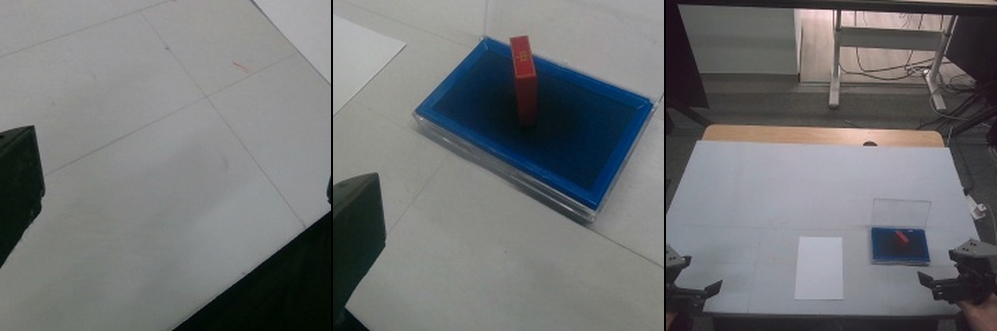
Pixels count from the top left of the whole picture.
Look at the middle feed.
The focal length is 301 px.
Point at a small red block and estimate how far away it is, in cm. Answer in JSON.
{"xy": [523, 79], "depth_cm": 15.2}
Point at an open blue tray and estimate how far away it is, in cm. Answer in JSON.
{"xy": [569, 156], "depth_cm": 17.5}
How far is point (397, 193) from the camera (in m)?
0.194
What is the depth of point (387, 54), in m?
0.259
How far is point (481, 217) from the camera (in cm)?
17.9
